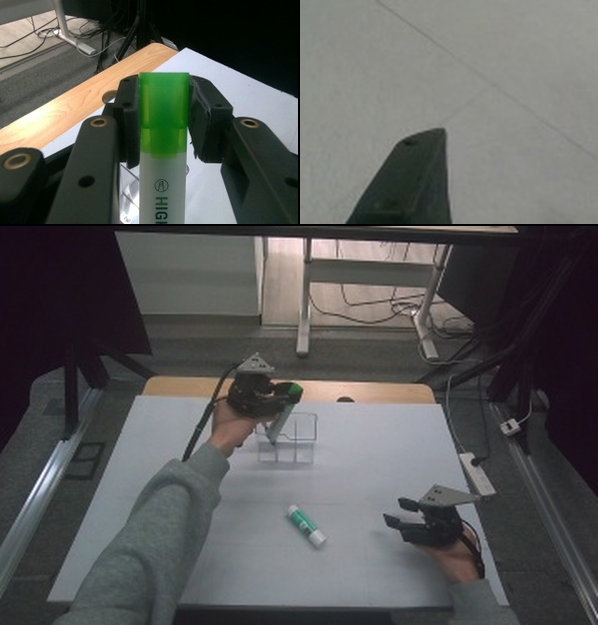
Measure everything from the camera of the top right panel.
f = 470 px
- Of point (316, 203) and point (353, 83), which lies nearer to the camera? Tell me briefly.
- From the camera's viewpoint, the closer of point (316, 203) and point (353, 83) is point (316, 203).
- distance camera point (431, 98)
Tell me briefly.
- The z-distance from the camera to point (431, 98) is 6.8 inches.
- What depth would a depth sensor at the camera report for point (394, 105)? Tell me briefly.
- Point (394, 105) has a depth from the camera of 6.8 inches.
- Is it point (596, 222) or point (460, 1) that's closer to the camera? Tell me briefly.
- In the comparison between point (596, 222) and point (460, 1), the closer to the camera is point (596, 222).
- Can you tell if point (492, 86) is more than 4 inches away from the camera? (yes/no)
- yes
